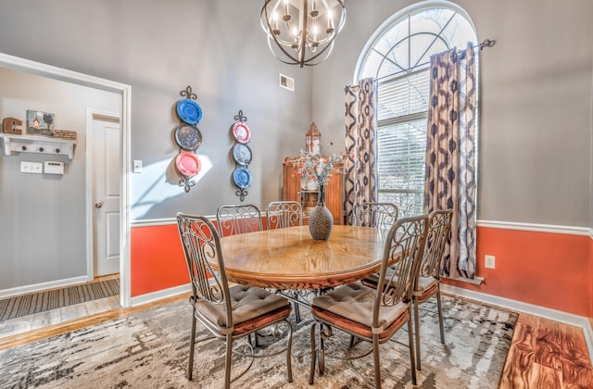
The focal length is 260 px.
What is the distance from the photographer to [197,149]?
297 cm

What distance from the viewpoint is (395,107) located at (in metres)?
3.37

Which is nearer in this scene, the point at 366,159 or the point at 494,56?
the point at 494,56

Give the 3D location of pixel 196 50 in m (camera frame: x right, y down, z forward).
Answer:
(-1.12, -1.63, 2.97)

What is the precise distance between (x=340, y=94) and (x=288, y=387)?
11.8 feet

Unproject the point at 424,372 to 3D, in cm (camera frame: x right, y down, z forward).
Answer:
(78, 108, 159)

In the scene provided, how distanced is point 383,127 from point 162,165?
2708 millimetres

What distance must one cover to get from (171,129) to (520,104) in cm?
338

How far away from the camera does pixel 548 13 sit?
2246mm

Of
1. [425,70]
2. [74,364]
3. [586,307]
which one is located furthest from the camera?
[425,70]

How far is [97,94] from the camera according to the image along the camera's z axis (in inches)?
131

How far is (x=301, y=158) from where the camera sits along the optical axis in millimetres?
2041

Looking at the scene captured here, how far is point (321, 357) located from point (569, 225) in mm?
2303

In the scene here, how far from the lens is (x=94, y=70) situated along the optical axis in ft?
7.59

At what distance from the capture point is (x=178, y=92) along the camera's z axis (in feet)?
9.29

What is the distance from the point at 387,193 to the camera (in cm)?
343

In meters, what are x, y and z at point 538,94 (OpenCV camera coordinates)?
(2.12, -0.88, 2.30)

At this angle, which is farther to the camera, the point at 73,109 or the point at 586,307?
the point at 73,109

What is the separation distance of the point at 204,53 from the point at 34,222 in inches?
104

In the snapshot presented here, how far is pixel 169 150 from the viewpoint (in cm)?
277

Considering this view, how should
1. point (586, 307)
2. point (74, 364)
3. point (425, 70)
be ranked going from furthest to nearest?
1. point (425, 70)
2. point (586, 307)
3. point (74, 364)

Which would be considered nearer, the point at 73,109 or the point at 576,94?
the point at 576,94

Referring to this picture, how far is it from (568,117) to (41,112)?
203 inches
